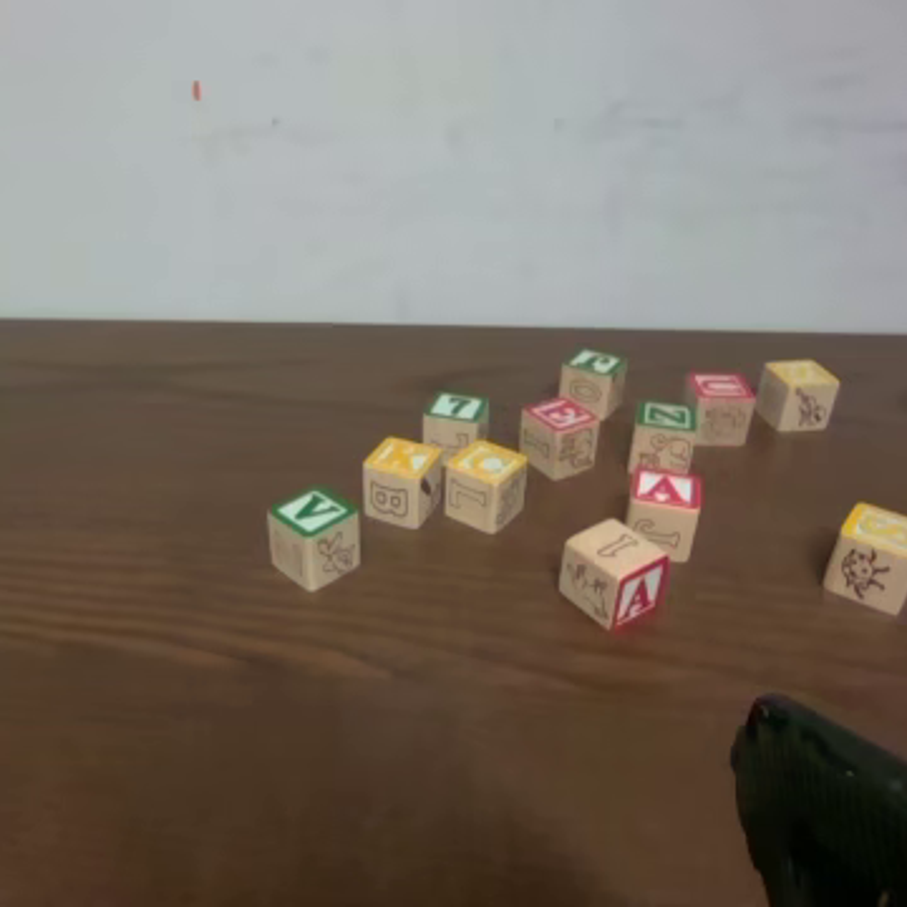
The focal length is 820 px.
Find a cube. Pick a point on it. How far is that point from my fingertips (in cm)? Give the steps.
Where the fingertips would meet: at (330, 744), depth ≈ 9.5 cm
Cube: at (313, 527), depth ≈ 35.3 cm
Ahead = object depth − fingertip depth = 35.3 − 9.5 = 25.8 cm
Right of the fingertips ≈ -1.0 cm
Down from the fingertips ≈ -0.2 cm
Distance = √(ahead² + right² + down²) = √(25.8² + (-1.0)² + (-0.2)²) = 25.8 cm
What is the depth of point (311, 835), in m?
0.26
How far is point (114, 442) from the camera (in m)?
0.48
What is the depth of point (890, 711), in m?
0.30
